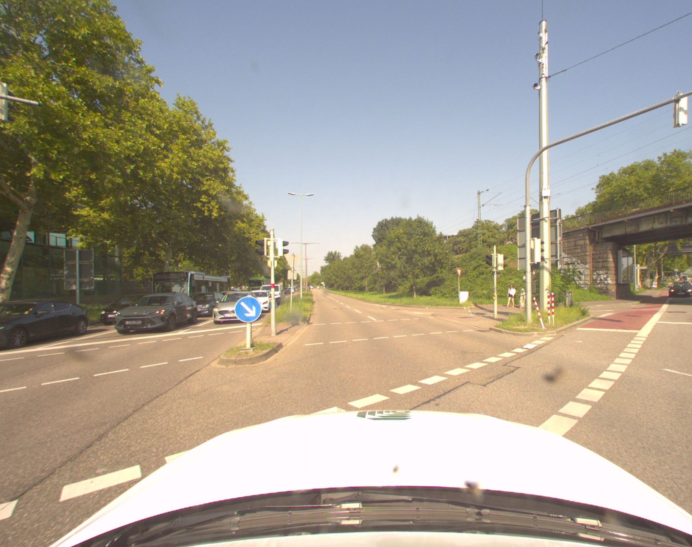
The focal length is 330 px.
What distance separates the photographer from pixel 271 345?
26.8ft

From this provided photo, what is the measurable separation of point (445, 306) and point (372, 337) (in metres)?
15.9

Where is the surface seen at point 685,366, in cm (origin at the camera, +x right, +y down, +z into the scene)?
(628, 169, 537)

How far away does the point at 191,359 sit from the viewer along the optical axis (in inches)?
303

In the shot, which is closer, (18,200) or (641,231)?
(18,200)

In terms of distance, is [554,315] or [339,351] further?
[554,315]

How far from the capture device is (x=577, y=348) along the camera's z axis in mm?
7272

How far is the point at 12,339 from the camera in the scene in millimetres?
10838

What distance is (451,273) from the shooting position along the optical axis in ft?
117

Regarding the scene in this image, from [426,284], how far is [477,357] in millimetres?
35914

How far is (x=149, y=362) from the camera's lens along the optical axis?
779cm

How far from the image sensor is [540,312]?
11558 millimetres

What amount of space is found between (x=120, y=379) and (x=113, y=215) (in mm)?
25602

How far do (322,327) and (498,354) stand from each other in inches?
296

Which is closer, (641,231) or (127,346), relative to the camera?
(127,346)

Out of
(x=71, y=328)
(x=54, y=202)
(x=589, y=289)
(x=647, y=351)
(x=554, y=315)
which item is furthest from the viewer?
(x=589, y=289)

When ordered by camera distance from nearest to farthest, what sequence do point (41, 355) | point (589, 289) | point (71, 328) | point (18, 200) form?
point (41, 355), point (71, 328), point (18, 200), point (589, 289)

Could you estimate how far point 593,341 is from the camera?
8112 millimetres

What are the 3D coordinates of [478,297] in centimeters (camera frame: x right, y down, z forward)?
(1155, 204, 2713)

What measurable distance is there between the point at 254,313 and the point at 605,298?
1089 inches

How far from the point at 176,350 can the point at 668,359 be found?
37.7 feet

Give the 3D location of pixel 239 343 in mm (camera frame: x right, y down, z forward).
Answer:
(-3036, 2026, 9838)

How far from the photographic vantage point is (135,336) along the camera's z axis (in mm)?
12467
